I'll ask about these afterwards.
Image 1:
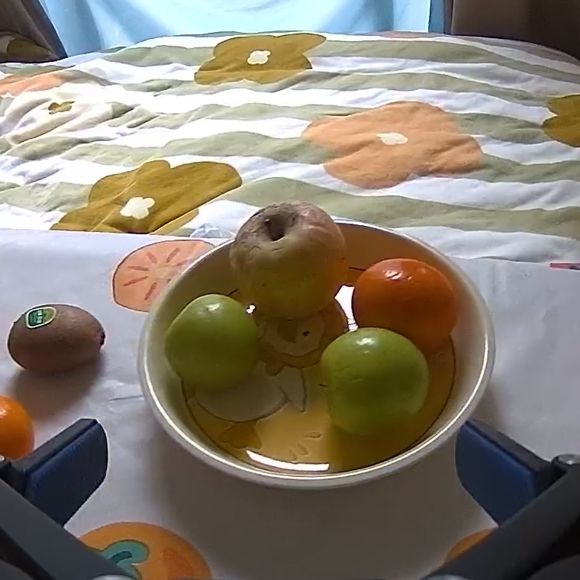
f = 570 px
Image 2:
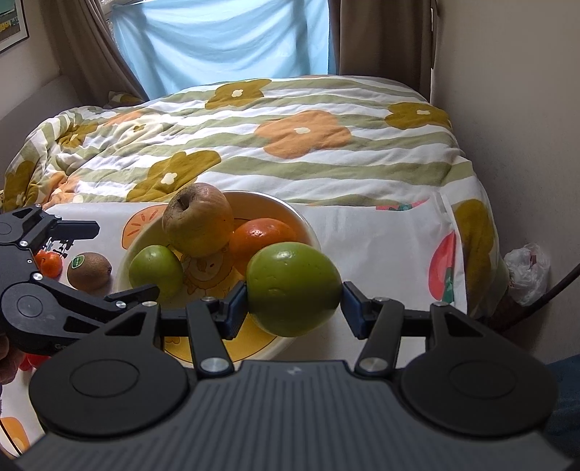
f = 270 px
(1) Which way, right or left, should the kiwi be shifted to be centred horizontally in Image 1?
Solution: right
